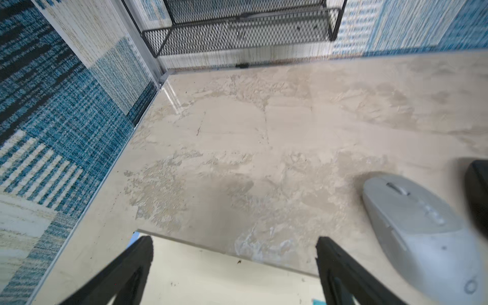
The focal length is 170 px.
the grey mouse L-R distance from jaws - Right by 0.154m
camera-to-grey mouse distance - 0.138m
